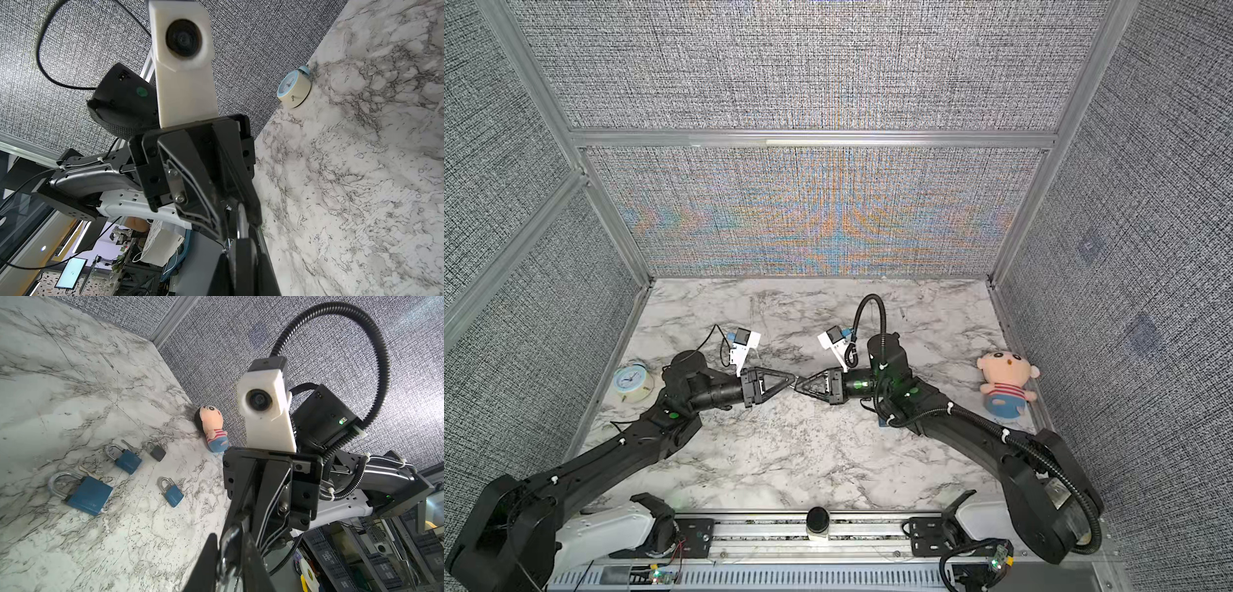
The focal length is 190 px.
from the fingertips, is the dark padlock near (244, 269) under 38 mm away Yes.
